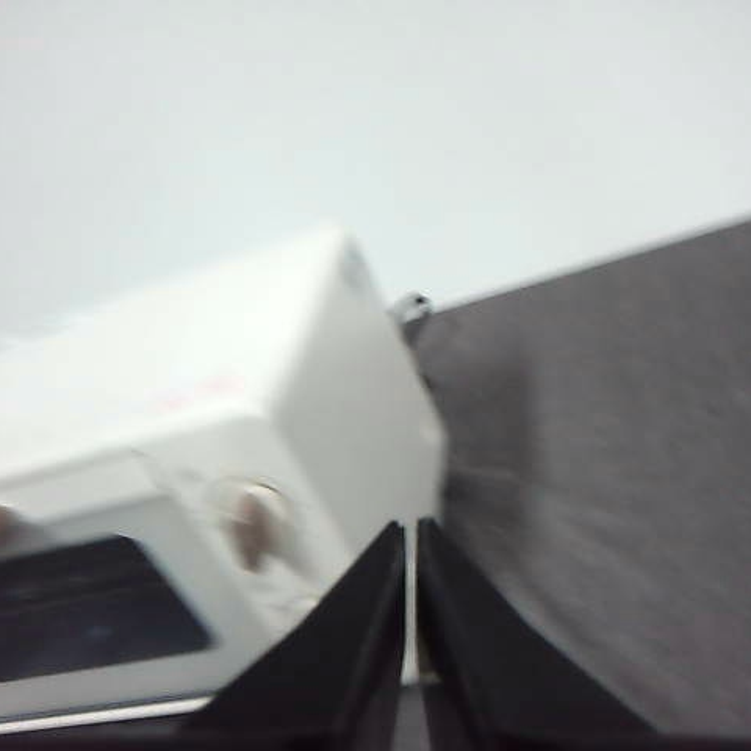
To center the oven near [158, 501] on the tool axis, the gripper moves 11.2 centimetres left and 9.6 centimetres down.
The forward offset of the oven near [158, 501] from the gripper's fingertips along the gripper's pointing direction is 17.0 centimetres.
